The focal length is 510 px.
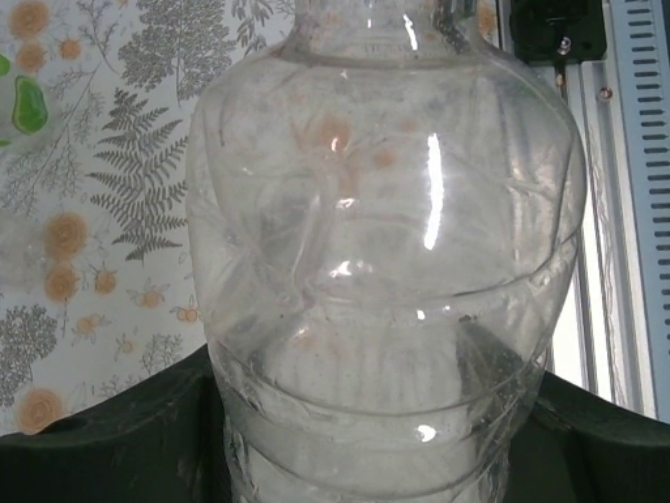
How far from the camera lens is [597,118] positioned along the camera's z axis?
400 mm

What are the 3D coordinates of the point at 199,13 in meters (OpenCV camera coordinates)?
(-0.122, -0.214, 0.469)

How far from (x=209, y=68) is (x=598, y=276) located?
366 mm

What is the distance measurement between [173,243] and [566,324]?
317 millimetres

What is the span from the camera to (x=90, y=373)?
415 mm

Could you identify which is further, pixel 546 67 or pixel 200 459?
pixel 546 67

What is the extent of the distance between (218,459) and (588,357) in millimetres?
344

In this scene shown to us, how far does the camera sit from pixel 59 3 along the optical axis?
0.491 metres

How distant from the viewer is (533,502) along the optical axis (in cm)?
8.2

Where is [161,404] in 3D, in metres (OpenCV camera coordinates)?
(-0.027, 0.024, 0.081)

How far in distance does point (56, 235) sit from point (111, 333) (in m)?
0.101

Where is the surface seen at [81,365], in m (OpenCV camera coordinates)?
(-0.205, 0.092, 0.418)

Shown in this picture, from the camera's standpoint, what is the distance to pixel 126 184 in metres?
0.444

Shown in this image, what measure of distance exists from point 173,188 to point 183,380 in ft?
1.211

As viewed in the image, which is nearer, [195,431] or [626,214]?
[195,431]

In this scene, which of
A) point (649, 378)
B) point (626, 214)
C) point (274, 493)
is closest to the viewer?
point (274, 493)

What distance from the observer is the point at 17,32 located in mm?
491

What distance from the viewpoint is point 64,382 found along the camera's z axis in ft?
1.367

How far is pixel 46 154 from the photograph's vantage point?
1.511 ft

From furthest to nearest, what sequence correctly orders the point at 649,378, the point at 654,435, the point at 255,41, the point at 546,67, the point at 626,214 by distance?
the point at 255,41
the point at 546,67
the point at 626,214
the point at 649,378
the point at 654,435

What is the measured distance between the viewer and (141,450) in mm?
69

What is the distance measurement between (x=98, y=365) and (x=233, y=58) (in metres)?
0.282

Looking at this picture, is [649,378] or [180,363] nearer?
[180,363]
